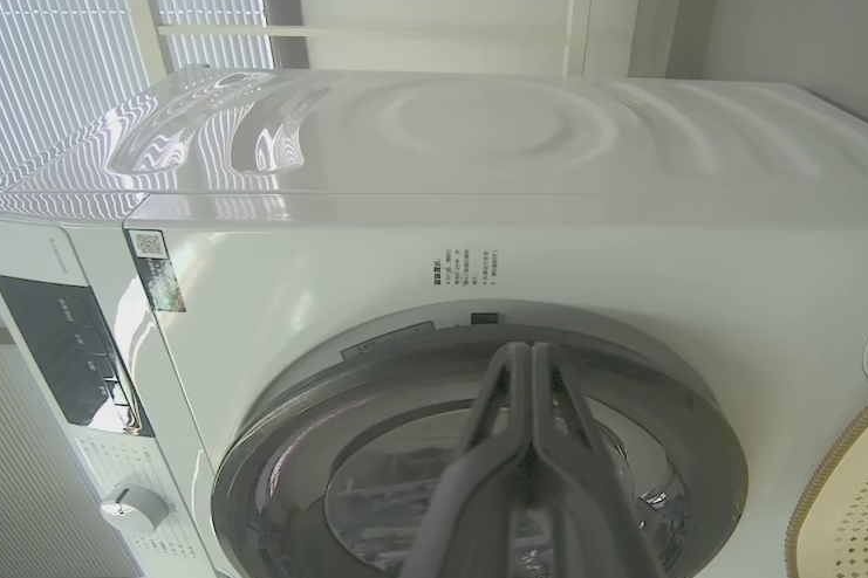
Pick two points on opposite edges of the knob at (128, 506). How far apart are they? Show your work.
True size: about 5.6 cm
Edges: (108, 493), (157, 526)
Size in the image = sqrt((157 - 108)^2 + (526 - 493)^2) = 59 px
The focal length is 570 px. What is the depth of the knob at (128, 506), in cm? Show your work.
Depth = focal length * true size / size in the image = 570 * 5.6 / 59 = 54.1 cm
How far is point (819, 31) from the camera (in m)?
0.783
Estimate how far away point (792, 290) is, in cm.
44.0
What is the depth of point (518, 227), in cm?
40.9
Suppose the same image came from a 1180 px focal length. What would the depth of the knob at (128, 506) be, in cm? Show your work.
Depth = focal length * true size / size in the image = 1180 * 5.6 / 59 = 112.0 cm
